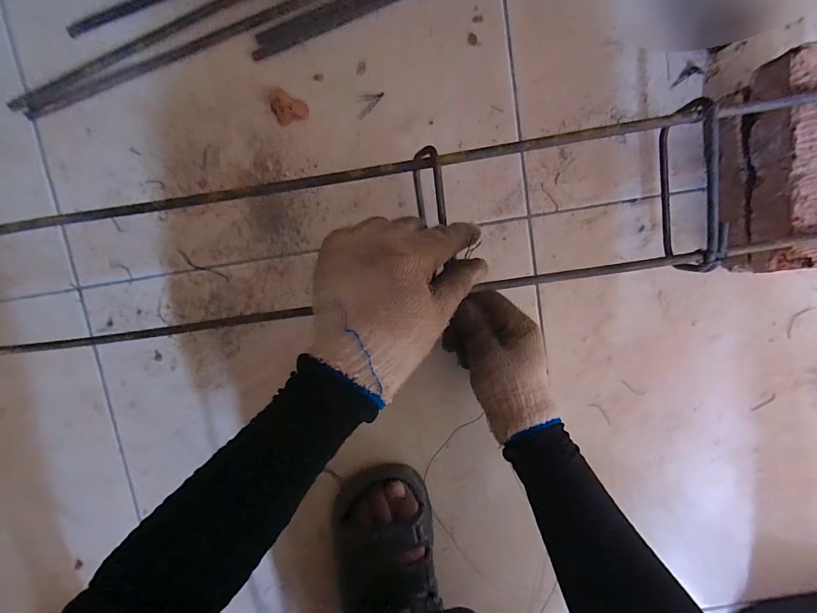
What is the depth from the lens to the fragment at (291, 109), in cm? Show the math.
Edges: (269, 106), (308, 106)
Real size across the view ≈ 4.0 cm
Apparent size = 308 - 269 = 39 px
Focal length ≈ 380 px
Distance = focal length × real size / apparent size = 380 × 4.0 / 39 = 39.0 cm
